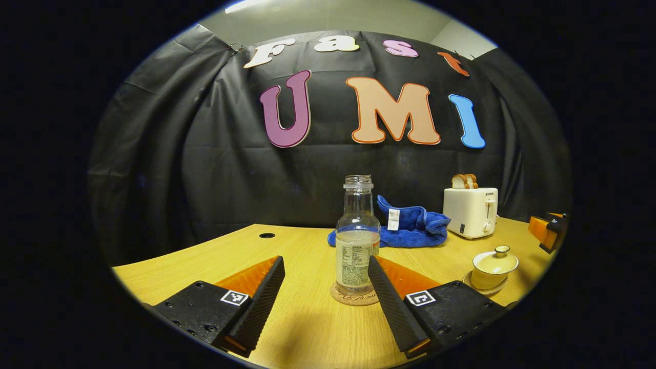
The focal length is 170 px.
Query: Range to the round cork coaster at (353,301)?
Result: 0.17 m
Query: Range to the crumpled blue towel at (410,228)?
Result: 0.39 m
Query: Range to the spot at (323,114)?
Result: 0.52 m
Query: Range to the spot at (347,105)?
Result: 0.51 m
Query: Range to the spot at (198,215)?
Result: 0.59 m
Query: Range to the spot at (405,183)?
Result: 0.51 m
